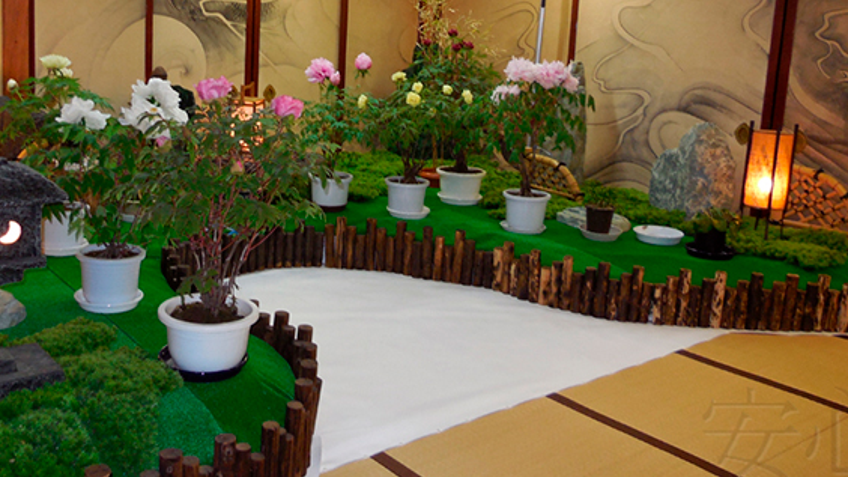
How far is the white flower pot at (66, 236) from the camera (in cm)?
417.6
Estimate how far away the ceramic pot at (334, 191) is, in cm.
560.2
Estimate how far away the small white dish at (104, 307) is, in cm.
345.1
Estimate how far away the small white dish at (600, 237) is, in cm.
528.9
